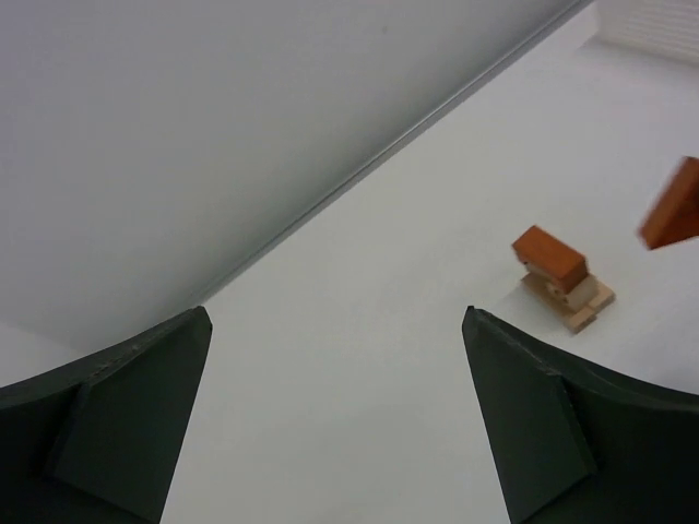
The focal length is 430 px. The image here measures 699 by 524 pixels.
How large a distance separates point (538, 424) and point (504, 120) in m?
0.585

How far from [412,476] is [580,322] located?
213 millimetres

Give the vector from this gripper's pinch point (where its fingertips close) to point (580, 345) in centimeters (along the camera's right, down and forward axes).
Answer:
(21.7, 5.8, 24.4)

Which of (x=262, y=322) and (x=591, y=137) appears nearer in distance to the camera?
(x=591, y=137)

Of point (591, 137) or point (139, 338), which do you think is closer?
point (139, 338)

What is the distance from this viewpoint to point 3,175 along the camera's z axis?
57.0 cm

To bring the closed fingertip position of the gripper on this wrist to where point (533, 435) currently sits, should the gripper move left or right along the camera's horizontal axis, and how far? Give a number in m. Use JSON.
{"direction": "right", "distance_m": 0.045}

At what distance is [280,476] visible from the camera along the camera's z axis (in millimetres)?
473

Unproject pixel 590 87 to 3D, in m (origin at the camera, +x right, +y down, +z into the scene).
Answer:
(0.308, -0.227, 0.551)

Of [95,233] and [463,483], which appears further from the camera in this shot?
[95,233]

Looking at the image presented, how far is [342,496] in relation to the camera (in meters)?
0.427

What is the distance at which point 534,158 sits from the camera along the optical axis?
53.5cm

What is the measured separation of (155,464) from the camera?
0.353 feet

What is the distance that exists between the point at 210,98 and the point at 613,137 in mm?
527

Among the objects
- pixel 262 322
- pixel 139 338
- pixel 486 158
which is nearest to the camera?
pixel 139 338

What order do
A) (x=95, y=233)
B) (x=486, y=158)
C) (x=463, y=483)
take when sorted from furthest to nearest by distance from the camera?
(x=95, y=233) → (x=486, y=158) → (x=463, y=483)

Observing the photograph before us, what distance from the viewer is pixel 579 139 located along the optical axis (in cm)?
51.7

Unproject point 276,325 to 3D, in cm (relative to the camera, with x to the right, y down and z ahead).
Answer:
(-10.8, 8.9, 60.4)

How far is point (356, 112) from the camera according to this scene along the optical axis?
70.2cm

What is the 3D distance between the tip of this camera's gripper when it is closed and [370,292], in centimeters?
40.3

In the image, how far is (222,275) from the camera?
0.740m

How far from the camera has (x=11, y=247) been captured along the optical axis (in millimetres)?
630

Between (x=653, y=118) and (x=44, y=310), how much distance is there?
0.925 m

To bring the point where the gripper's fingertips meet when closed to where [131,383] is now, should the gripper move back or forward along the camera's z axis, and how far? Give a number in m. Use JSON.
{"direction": "back", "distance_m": 0.053}

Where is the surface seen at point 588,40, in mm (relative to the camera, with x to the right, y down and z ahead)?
(332, -314, 599)

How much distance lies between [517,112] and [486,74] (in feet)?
0.449

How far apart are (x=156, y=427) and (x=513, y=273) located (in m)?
0.423
